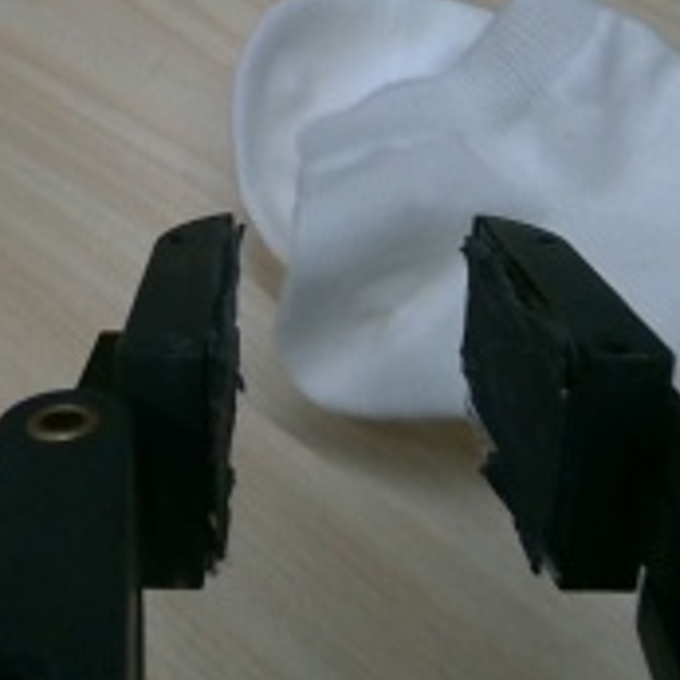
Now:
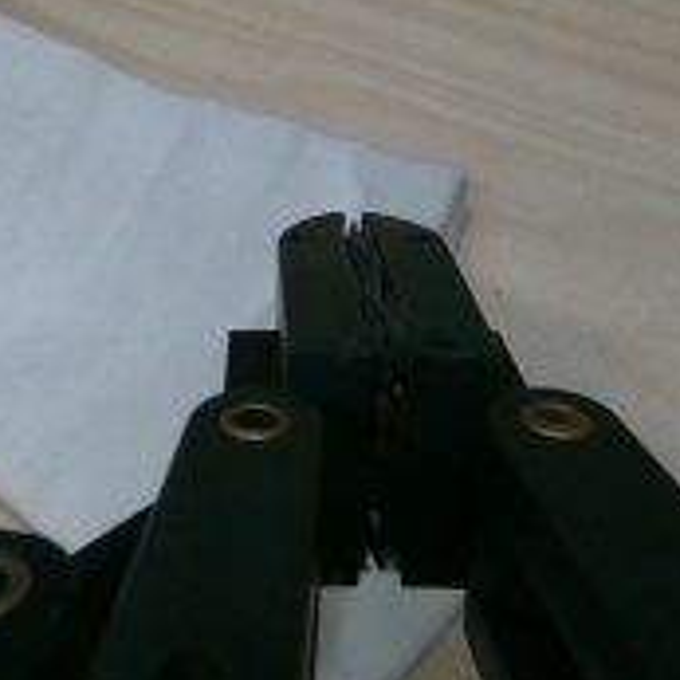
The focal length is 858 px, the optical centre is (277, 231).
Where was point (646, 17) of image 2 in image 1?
out of view
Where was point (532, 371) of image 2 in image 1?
out of view
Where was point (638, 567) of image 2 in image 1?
on the gripper
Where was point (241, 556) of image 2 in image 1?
on the gripper
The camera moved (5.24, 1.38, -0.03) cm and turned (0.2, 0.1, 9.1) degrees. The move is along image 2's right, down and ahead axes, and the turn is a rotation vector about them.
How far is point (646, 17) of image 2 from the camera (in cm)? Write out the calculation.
Match in image 1: out of view, so can't triangulate
Estimated depth ≈ 16.6 cm
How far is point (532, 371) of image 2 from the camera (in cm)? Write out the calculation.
Match in image 1: out of view, so can't triangulate
Estimated depth ≈ 13.7 cm
